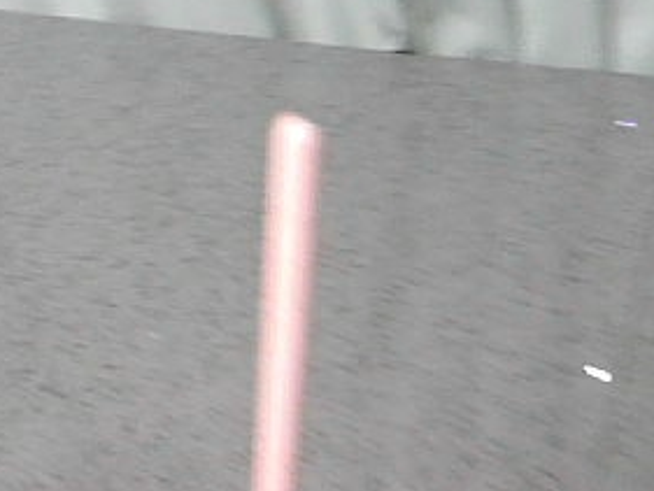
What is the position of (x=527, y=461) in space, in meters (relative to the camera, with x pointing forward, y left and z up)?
(0.422, -0.074, -0.080)

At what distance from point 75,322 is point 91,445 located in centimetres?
7.8

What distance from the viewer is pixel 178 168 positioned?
59.6cm

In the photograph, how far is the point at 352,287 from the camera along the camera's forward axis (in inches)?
20.05

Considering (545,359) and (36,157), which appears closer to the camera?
(545,359)

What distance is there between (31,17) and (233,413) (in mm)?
395

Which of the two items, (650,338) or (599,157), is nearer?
(650,338)

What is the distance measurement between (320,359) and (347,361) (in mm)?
12

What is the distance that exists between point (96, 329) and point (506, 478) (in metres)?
0.191

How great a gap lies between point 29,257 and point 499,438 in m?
0.244

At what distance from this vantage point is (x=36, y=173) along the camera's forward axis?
60.1 cm

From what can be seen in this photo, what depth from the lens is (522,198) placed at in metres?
0.553

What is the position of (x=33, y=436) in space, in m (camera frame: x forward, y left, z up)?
(0.447, 0.117, -0.076)

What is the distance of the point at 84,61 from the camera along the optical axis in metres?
0.694

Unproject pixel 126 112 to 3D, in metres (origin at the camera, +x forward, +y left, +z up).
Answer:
(0.644, 0.112, 0.074)

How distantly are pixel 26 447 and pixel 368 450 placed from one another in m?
0.135

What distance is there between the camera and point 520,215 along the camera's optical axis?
1.783ft

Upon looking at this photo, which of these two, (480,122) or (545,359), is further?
(480,122)

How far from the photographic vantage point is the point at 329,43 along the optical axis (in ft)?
2.267

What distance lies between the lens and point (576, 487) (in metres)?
0.411

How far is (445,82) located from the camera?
645 millimetres
